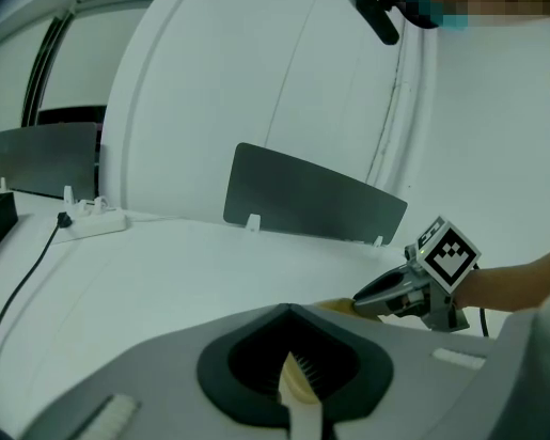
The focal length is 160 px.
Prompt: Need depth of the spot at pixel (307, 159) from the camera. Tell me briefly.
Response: I'd say 59.4 centimetres.

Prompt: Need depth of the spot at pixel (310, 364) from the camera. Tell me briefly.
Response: I'd say 7.1 centimetres.

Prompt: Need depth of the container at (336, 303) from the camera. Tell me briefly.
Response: I'd say 22.6 centimetres.

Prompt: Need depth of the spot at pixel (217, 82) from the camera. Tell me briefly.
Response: I'd say 42.5 centimetres.

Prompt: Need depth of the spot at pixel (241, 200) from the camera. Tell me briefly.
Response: I'd say 46.9 centimetres.

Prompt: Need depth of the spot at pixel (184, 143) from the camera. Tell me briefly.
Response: I'd say 47.0 centimetres.

